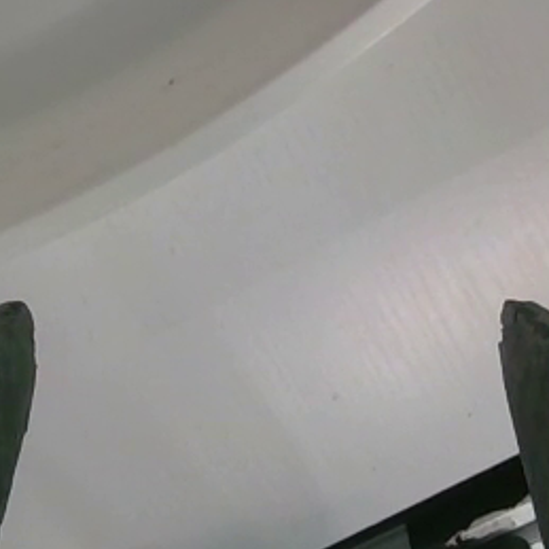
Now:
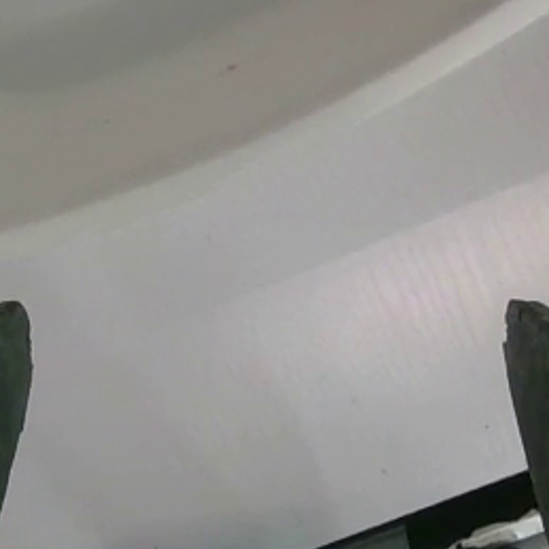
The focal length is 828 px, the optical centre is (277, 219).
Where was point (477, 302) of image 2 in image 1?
[446, 291]
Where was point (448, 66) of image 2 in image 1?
[355, 50]
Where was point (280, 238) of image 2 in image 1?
[243, 244]
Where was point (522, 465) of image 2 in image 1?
[513, 453]
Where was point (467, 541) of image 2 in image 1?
[466, 533]
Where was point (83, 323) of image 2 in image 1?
[62, 346]
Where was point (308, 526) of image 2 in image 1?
[305, 531]
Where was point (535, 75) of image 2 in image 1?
[471, 59]
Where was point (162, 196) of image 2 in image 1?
[97, 203]
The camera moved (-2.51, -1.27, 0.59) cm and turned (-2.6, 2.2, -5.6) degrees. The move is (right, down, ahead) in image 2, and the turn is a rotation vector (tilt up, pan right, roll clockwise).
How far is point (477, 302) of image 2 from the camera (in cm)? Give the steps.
In image 1: (446, 291)
Lens distortion: small
Corrected for the turn = (446, 291) rotated by (2.6, -2.2, 5.6) degrees = (407, 267)
Parallax in x = 407 - 477 = -70 px
Pixels from centre = 407 - 277 = 130 px
Depth = (focal length * move right - pixels from centre * move ahead) / parallax = (828 * (-2.51) - 130 * 0.59) / (-70) = (-2078.28 - 76.7) / (-70) = -2154.98 / (-70) = 30.8 cm
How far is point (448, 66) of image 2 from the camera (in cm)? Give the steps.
In image 1: (355, 50)
Lens distortion: small
Corrected for the turn = (355, 50) rotated by (2.6, -2.2, 5.6) degrees = (342, 18)
Parallax in x = 342 - 448 = -106 px
Pixels from centre = 342 - 277 = 65 px
Depth = (focal length * move right - pixels from centre * move ahead) / parallax = (828 * (-2.51) - 65 * 0.59) / (-106) = (-2078.28 - 38.35) / (-106) = -2116.63 / (-106) = 20.0 cm
